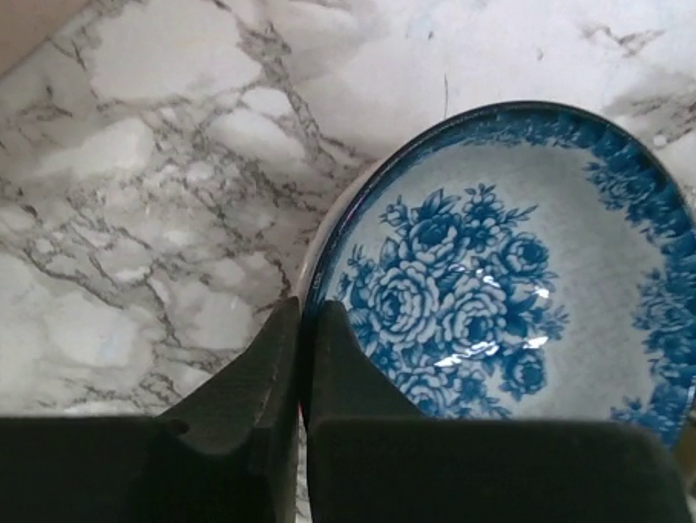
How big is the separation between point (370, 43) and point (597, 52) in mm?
91

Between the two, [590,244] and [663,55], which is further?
[663,55]

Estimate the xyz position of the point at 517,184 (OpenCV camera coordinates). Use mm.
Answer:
(47, -21, 166)

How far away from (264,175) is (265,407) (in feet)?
0.470

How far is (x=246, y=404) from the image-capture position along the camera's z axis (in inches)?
3.34

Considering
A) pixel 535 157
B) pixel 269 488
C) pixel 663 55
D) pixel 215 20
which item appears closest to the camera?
pixel 269 488

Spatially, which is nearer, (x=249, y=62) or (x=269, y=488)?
(x=269, y=488)

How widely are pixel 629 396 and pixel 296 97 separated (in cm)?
14.7

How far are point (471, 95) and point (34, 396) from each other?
19.3 centimetres

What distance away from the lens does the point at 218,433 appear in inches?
2.83

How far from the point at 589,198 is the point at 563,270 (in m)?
0.024

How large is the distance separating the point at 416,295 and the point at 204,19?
0.126 m

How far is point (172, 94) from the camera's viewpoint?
210 mm

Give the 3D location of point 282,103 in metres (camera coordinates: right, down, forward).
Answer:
(-0.024, -0.057, 0.216)

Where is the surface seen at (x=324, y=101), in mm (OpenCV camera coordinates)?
(-9, -59, 219)

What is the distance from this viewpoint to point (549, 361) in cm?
18.5

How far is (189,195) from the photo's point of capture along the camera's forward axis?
0.701 feet

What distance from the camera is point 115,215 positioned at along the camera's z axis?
210 millimetres

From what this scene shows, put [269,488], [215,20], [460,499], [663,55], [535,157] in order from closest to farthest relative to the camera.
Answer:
[460,499], [269,488], [535,157], [215,20], [663,55]

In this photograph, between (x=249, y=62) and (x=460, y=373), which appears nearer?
(x=460, y=373)

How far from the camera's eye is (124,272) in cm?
21.2

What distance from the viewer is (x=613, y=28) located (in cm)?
23.4

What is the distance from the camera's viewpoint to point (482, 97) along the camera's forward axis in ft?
0.748
